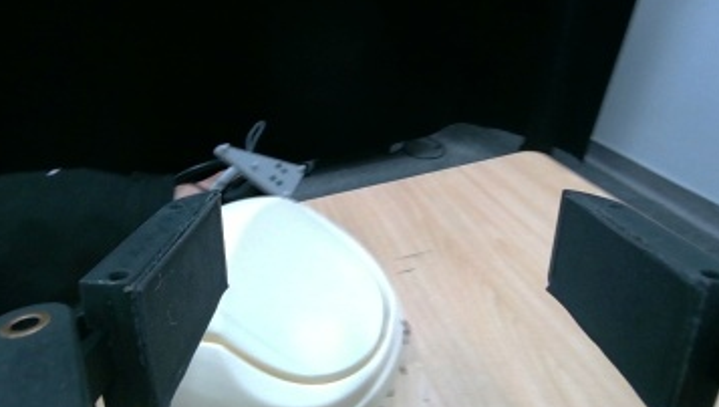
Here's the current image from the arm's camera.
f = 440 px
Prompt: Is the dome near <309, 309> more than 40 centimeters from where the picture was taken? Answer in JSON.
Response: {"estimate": false}

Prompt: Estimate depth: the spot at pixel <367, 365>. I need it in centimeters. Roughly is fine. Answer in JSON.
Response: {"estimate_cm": 20}

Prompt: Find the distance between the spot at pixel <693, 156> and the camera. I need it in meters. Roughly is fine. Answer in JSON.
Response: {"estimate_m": 1.42}

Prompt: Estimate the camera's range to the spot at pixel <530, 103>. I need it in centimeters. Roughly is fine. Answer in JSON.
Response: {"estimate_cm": 158}

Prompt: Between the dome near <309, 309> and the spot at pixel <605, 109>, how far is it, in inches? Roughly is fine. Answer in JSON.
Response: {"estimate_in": 71}

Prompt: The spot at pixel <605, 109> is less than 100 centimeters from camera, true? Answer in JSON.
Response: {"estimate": false}

